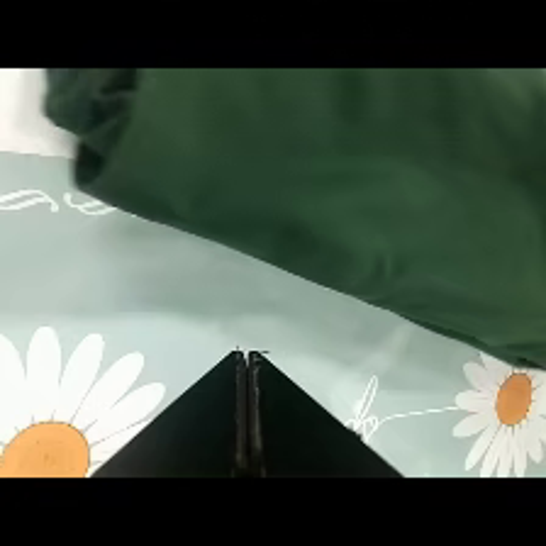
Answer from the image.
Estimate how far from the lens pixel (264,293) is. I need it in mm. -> It's 300 millimeters away.
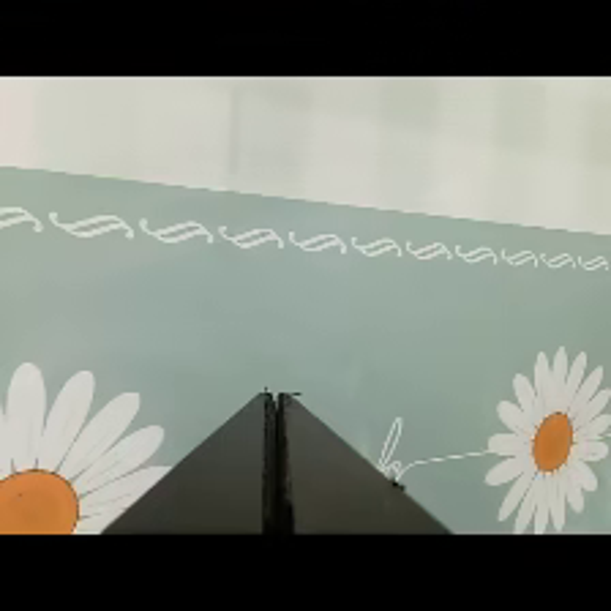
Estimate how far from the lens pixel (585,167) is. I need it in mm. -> It's 396 millimeters away.
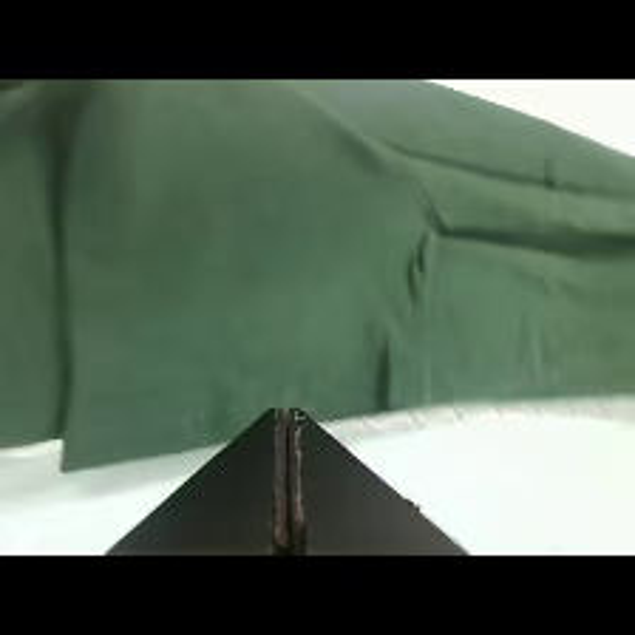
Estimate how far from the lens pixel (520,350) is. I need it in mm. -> It's 402 millimeters away.
